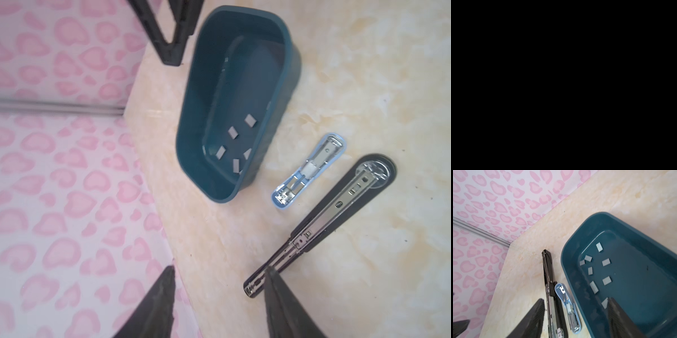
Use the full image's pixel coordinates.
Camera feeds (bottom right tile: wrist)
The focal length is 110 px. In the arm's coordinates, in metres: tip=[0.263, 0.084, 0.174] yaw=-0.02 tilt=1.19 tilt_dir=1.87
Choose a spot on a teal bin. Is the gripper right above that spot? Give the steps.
Teal bin: pixel (670, 253)
Where the gripper would land: (628, 313)
Error right in the image: about 0.091 m
Error up in the image: about 0.057 m
Image right, in the arm's axes = (cos(yaw), sin(yaw)) = (cos(-0.02), sin(-0.02)) = (1.000, -0.020)
Image up, in the arm's axes = (-sin(yaw), cos(yaw)) = (0.020, 1.000)
Move = error right * image right + error up * image up = 0.091 * (1.000, -0.020) + 0.057 * (0.020, 1.000) = (0.092, 0.055) m
Goal = tip + move = (0.263, 0.084) + (0.092, 0.055) = (0.355, 0.139) m
Length of the move = sqrt(0.092^2 + 0.055^2) = 0.107 m
Lined up (within 0.02 m)? 0.107 >= 0.02, so no
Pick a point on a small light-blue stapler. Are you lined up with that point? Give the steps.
Small light-blue stapler: pixel (566, 300)
Where the gripper would land: (628, 313)
Error right in the image: about -0.139 m
Error up in the image: about 0.031 m
Image right, in the arm's axes = (cos(yaw), sin(yaw)) = (cos(-0.02), sin(-0.02)) = (1.000, -0.020)
Image up, in the arm's axes = (-sin(yaw), cos(yaw)) = (0.020, 1.000)
Move = error right * image right + error up * image up = -0.139 * (1.000, -0.020) + 0.031 * (0.020, 1.000) = (-0.138, 0.034) m
Goal = tip + move = (0.263, 0.084) + (-0.138, 0.034) = (0.125, 0.118) m
Length of the move = sqrt((-0.138)^2 + 0.034^2) = 0.142 m
Lined up (within 0.02 m)? 0.142 >= 0.02, so no
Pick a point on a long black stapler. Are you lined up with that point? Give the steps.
Long black stapler: pixel (547, 269)
Where the gripper would land: (628, 313)
Error right in the image: about -0.225 m
Error up in the image: about 0.130 m
Image right, in the arm's axes = (cos(yaw), sin(yaw)) = (cos(-0.02), sin(-0.02)) = (1.000, -0.020)
Image up, in the arm's axes = (-sin(yaw), cos(yaw)) = (0.020, 1.000)
Move = error right * image right + error up * image up = -0.225 * (1.000, -0.020) + 0.130 * (0.020, 1.000) = (-0.222, 0.135) m
Goal = tip + move = (0.263, 0.084) + (-0.222, 0.135) = (0.041, 0.219) m
Length of the move = sqrt((-0.222)^2 + 0.135^2) = 0.260 m
Lined up (within 0.02 m)? 0.260 >= 0.02, so no
